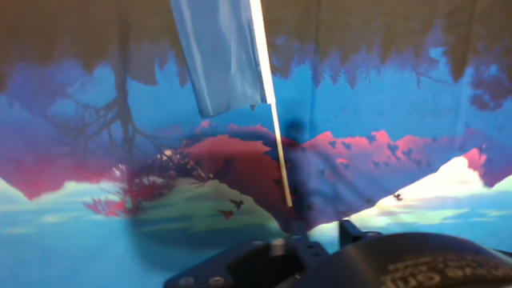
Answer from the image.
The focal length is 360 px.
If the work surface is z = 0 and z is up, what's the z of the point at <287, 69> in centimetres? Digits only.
0.0
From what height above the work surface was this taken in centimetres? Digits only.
45.4
